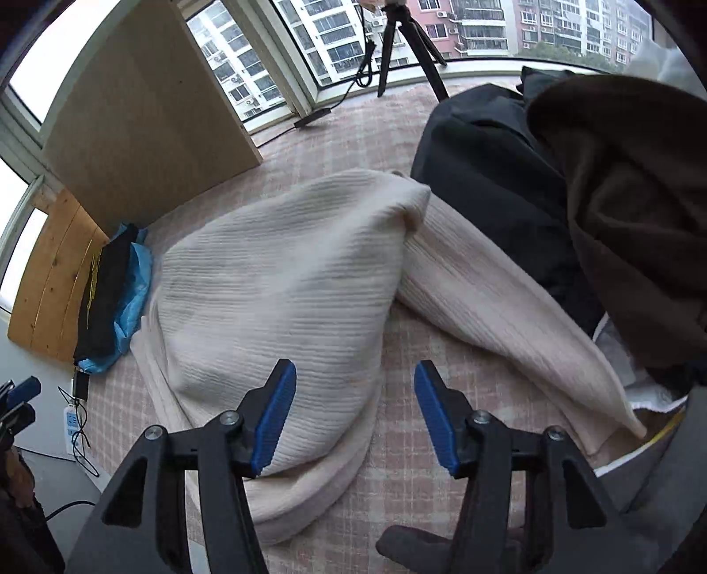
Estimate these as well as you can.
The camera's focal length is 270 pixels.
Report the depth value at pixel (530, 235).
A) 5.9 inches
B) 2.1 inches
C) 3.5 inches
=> A
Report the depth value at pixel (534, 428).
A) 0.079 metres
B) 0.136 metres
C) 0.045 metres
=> B
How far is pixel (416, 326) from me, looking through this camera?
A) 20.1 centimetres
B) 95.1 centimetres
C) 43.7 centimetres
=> A
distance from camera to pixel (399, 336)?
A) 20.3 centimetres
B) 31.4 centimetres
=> A
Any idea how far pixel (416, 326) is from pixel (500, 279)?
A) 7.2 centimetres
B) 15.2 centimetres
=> A
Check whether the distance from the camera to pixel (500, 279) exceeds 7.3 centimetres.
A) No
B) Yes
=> B
